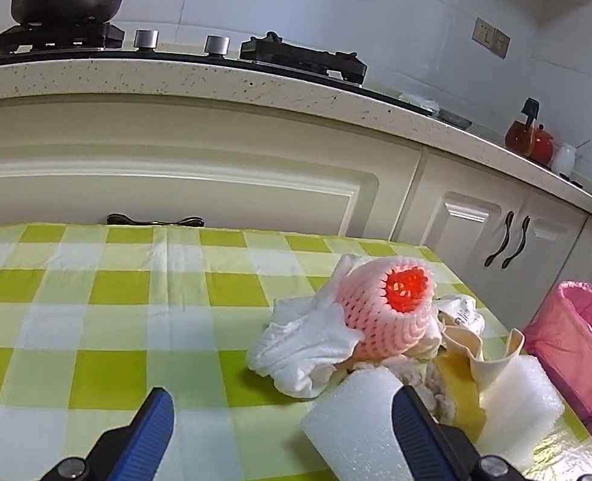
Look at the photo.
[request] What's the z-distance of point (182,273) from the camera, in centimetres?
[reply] 36.5
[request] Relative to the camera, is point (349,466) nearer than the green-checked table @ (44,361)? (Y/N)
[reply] Y
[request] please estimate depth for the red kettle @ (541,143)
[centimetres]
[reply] 100.4
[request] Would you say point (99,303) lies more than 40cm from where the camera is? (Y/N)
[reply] N
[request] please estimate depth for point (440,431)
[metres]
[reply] 0.082
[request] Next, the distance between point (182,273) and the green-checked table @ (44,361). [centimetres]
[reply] 17.0
